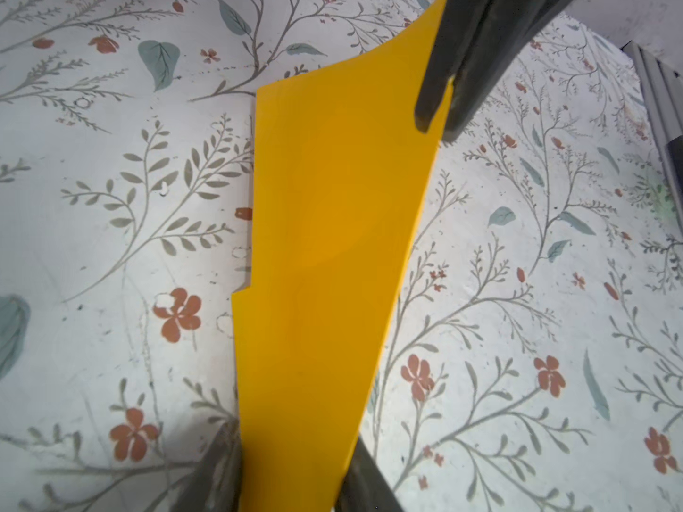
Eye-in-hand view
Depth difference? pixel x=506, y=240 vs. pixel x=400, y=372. 0.066 m
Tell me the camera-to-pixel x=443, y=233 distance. 0.178 m
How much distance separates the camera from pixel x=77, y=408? 0.079 m
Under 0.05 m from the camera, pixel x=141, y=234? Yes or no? no
